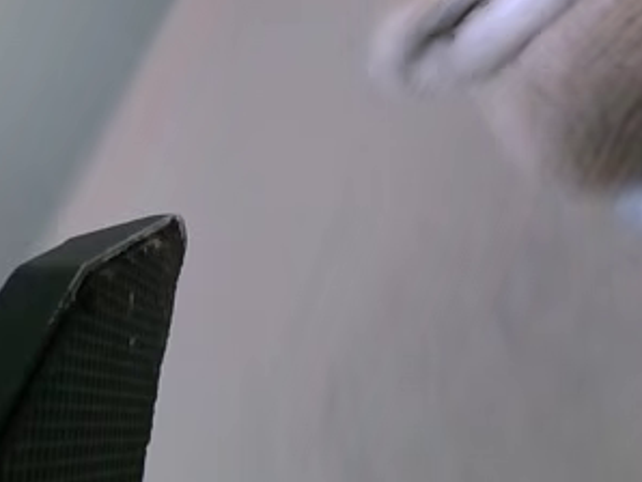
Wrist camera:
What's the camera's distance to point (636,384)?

Roughly 158 millimeters from the viewpoint.

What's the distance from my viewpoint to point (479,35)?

I'd estimate 136 millimeters.

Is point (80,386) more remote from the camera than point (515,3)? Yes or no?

no

